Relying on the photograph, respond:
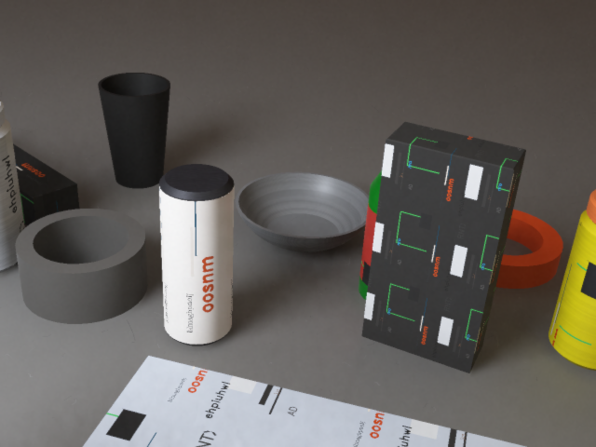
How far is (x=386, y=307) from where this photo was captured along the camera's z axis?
589 mm

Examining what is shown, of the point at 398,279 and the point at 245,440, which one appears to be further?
the point at 398,279

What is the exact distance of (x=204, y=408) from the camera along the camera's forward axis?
533 millimetres

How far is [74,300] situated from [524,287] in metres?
0.387

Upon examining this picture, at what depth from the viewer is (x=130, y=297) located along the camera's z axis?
0.622 metres

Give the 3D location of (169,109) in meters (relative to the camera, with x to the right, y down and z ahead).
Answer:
(-0.169, -0.150, 1.008)

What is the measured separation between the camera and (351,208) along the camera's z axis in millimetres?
759

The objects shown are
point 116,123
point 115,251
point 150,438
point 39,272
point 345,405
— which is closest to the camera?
point 150,438

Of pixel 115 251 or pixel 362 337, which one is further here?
pixel 115 251

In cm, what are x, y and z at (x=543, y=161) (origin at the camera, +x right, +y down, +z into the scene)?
(29.8, -7.5, 93.0)

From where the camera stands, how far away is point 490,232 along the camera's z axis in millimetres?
522

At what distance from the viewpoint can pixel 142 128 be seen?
771 mm

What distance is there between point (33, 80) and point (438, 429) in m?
0.795

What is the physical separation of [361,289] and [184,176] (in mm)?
199

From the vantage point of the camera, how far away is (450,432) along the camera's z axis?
526 millimetres

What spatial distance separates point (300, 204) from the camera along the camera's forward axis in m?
0.780

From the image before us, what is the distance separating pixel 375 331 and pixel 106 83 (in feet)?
1.288
